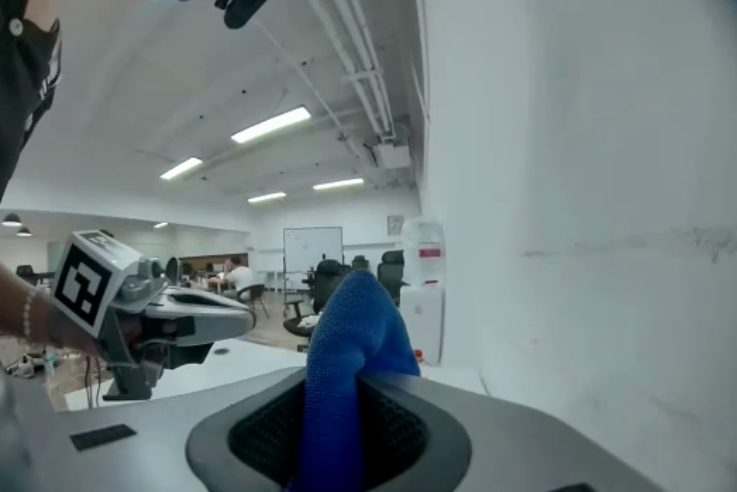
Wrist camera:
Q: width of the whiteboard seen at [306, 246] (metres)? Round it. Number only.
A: 0.8
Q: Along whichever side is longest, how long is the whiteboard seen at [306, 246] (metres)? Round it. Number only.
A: 1.2
